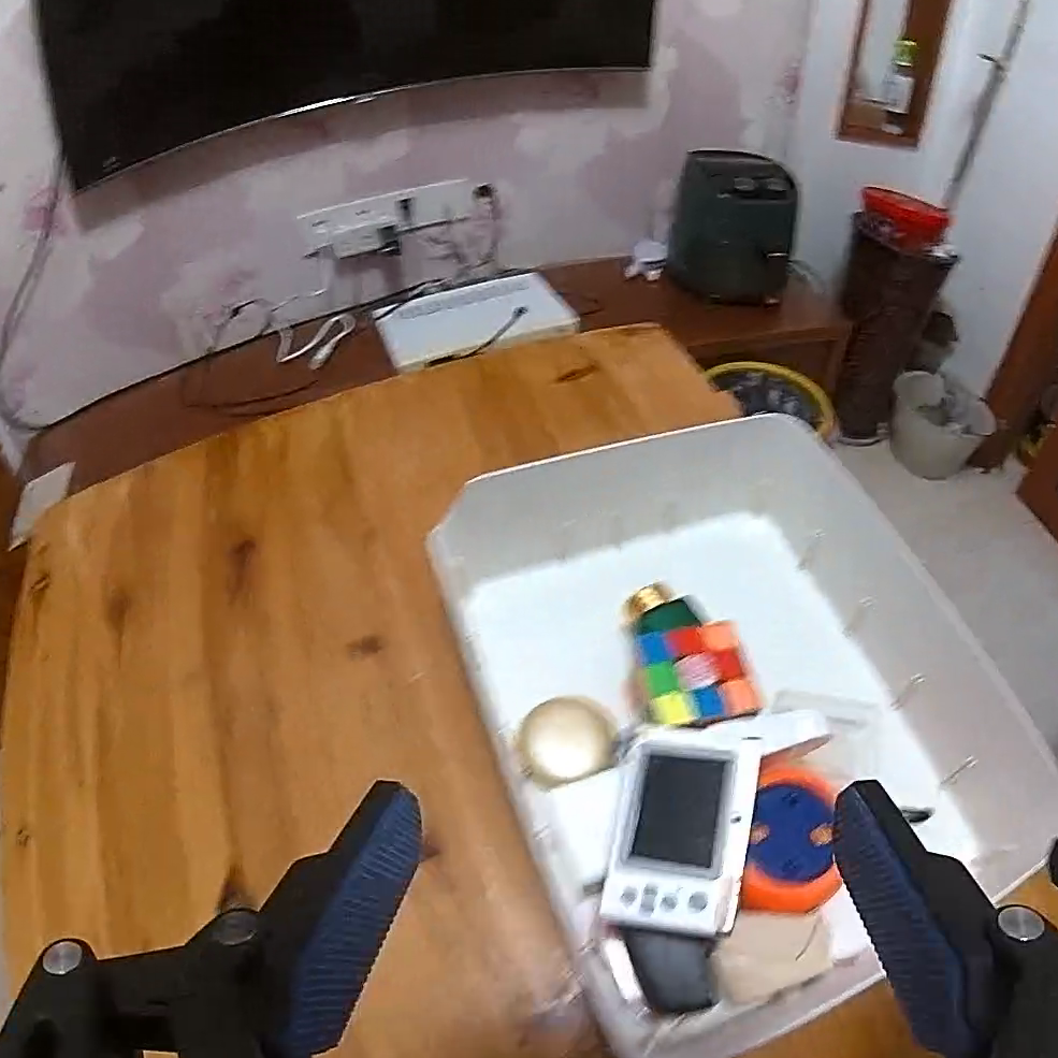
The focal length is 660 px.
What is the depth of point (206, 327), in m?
1.031
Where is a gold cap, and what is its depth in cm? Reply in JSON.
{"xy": [657, 594], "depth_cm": 38.6}
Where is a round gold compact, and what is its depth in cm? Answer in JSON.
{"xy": [567, 740], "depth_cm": 34.8}
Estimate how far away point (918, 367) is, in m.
1.517
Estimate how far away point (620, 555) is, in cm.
44.5
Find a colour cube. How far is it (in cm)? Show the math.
Pixel: (693, 677)
Edges: (638, 684), (746, 667)
Apparent size = sqrt((746 - 638)^2 + (684 - 667)^2) = 109 px
True size: about 5.7 cm
Distance = focal length * true size / apparent size = 660 * 5.7 / 109 = 34.5 cm
